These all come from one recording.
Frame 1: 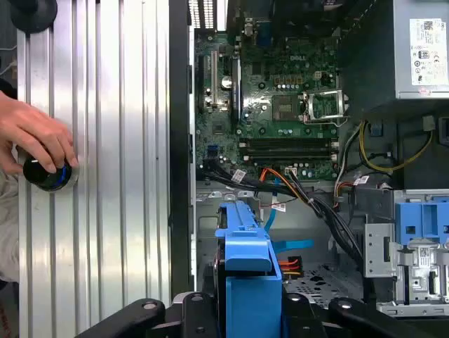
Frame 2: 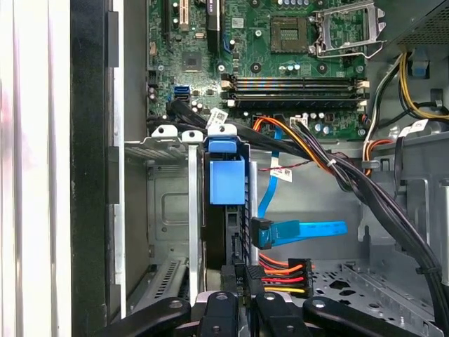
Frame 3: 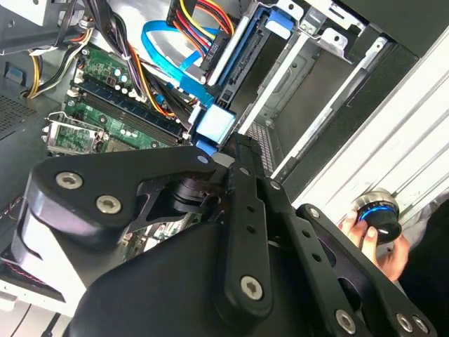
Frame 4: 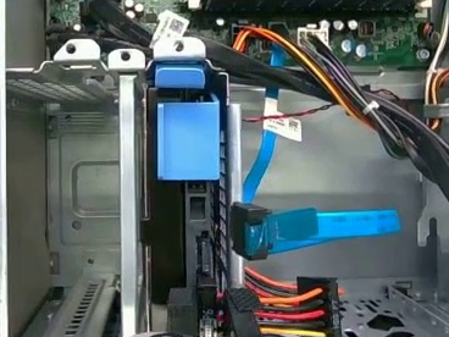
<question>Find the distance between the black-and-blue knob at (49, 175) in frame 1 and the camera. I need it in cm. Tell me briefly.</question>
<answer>Around 42 centimeters.</answer>
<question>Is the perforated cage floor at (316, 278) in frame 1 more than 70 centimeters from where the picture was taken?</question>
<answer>No</answer>
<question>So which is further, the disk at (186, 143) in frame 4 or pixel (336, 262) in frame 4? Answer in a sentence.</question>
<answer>That would be pixel (336, 262) in frame 4.</answer>
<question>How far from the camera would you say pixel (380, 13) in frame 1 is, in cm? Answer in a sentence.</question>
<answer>The depth is 35 centimeters.</answer>
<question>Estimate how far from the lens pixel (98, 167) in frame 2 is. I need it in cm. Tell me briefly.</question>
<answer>15 centimeters from the camera.</answer>
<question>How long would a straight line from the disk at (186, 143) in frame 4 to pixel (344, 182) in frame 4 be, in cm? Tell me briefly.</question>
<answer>About 20 centimeters.</answer>
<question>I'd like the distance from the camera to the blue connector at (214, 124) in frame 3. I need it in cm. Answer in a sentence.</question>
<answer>It's roughly 22 centimeters from the lens.</answer>
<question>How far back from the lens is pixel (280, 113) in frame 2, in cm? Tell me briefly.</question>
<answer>30 centimeters, roughly.</answer>
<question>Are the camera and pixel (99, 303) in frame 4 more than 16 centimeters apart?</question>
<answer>Yes</answer>
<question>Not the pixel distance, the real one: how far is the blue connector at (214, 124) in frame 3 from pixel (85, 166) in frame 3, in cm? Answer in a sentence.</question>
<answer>My estimate is 15 centimeters.</answer>
